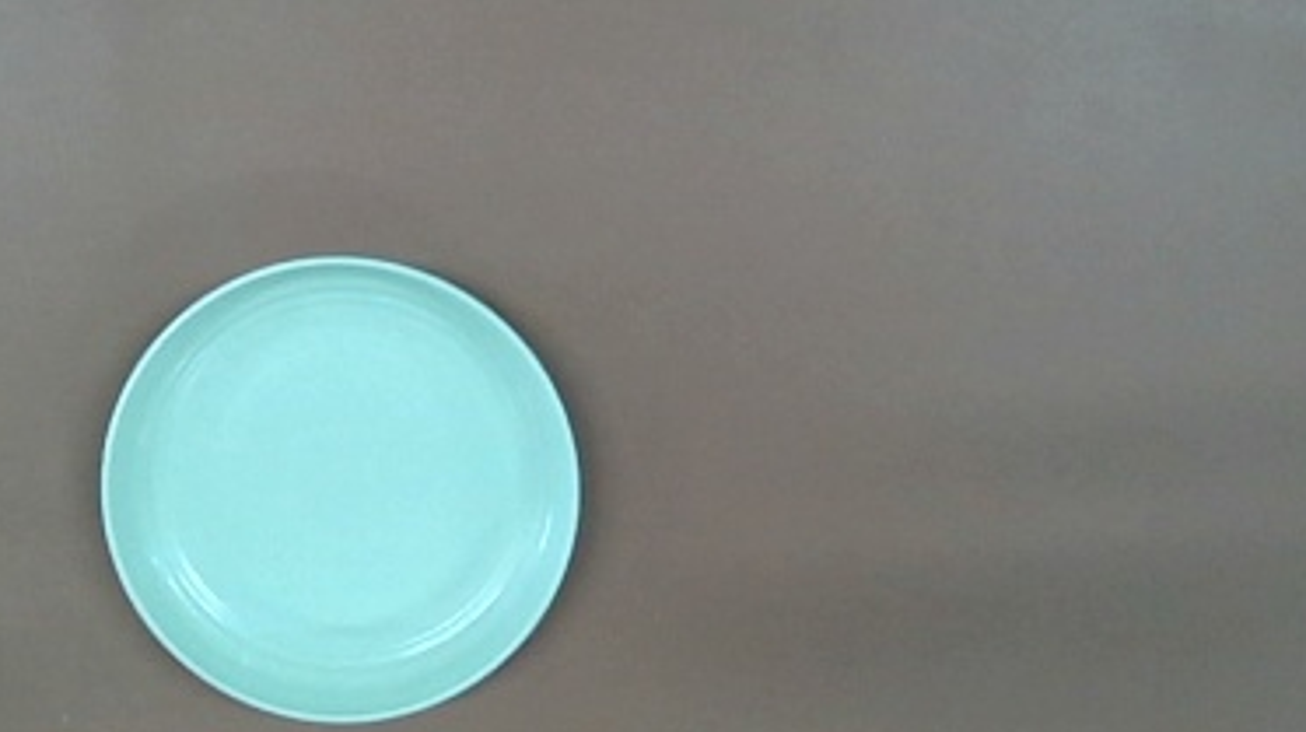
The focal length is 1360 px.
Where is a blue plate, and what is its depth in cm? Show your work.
Pixel: (337, 460)
Endpoints: (103, 488), (575, 488)
Size in the image = 575 − 103 = 472 px
True size ≈ 19.7 cm
Distance = focal length × true size / size in the image = 1360 × 19.7 / 472 = 56.8 cm
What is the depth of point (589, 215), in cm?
57.6
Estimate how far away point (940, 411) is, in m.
0.587
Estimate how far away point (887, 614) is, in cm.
59.7
